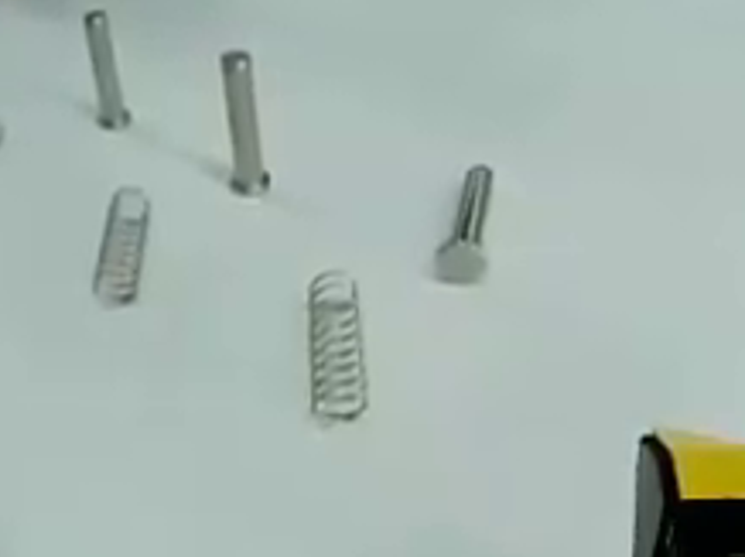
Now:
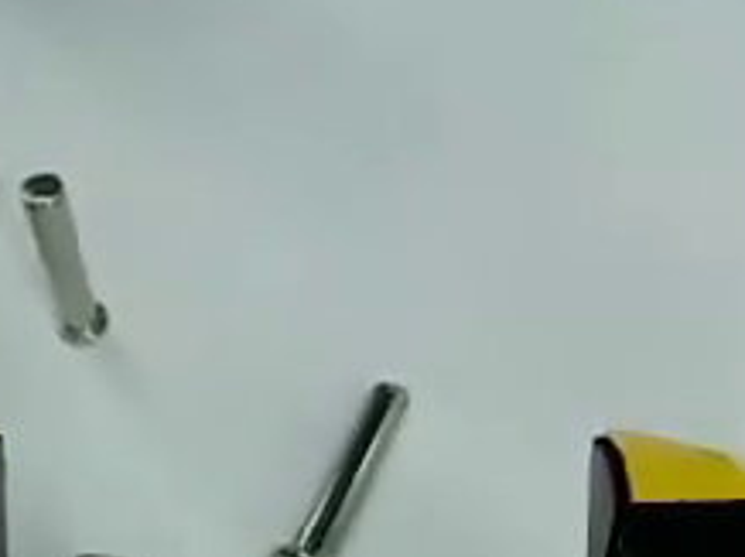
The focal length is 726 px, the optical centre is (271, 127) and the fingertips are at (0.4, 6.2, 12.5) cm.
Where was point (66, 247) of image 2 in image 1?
[248, 114]
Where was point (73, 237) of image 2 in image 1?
[253, 107]
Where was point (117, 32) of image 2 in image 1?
[192, 40]
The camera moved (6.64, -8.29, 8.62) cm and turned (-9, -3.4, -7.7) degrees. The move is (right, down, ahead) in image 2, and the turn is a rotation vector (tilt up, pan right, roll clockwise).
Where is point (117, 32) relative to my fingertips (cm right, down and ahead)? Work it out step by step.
Same point in image 1: (192, 40)
Lens distortion: small
Corrected for the turn = (192, 40) rotated by (9, 3.4, 7.7) degrees = (254, -85)
Parallax in x = 254 - 117 = 137 px
Pixels from centre = 254 - 271 = -17 px
Depth = (focal length × move right - pixels from centre × move ahead) / parallax = (726 × 6.64 - (-17) × 8.62) / 137 = (4820.64 - (-146.54)) / 137 = 4967.18 / 137 = 36.3 cm
Right of the camera ≈ -7.9 cm
Down from the camera ≈ -4.9 cm
Offset = (right, down, depth) - fingertips = (-7.9, -4.9, 36.3) - (0.4, 6.2, 12.5) = (-8.3, -11.1, 23.8) cm
Between the fingers? no
